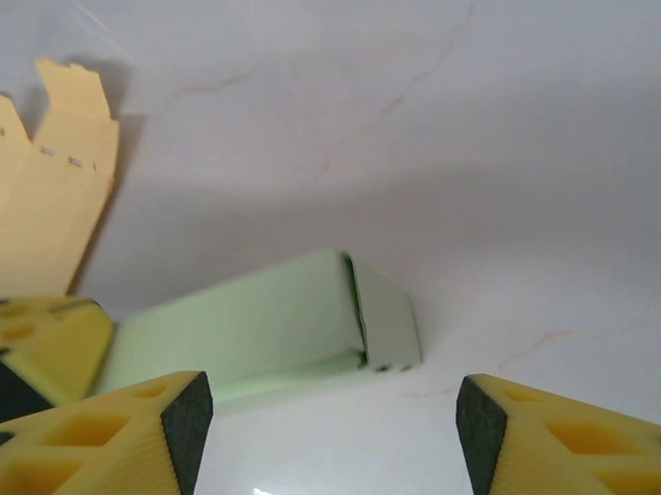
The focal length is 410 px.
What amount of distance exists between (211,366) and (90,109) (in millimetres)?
327

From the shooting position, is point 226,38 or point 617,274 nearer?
point 617,274

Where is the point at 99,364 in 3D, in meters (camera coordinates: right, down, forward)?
(-0.093, 0.048, 0.163)

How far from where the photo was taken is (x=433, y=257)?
9.21 inches

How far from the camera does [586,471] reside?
2.20 inches

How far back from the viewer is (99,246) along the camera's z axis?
332 mm

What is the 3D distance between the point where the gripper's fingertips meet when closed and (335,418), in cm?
15.6

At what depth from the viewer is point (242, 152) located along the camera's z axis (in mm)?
299

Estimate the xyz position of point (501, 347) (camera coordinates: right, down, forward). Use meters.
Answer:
(0.091, 0.052, 0.212)

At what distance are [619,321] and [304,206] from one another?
186 mm

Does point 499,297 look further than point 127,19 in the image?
No

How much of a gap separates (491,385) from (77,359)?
0.144 m

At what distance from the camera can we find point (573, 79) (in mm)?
226

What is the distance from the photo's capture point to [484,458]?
0.080 meters

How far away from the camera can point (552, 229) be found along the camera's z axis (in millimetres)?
215

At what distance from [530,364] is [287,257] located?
0.504 ft

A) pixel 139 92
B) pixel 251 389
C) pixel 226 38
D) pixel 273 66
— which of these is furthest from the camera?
pixel 139 92

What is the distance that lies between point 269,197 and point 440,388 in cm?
16.4

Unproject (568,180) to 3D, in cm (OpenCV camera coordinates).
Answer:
(12.9, -3.6, 21.6)

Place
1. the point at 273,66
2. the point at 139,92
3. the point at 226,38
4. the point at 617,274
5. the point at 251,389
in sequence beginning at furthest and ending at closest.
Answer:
the point at 139,92
the point at 226,38
the point at 273,66
the point at 617,274
the point at 251,389

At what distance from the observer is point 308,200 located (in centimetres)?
27.1

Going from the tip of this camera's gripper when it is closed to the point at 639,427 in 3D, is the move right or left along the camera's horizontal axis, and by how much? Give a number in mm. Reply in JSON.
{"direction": "right", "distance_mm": 50}

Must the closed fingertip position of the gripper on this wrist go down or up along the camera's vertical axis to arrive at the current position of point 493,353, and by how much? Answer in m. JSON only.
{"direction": "down", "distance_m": 0.022}

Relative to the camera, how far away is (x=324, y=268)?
0.457 feet

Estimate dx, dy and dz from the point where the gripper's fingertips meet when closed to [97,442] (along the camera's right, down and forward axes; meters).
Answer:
(-0.043, 0.002, -0.021)

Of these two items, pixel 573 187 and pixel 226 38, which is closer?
pixel 573 187

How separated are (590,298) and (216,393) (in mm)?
183
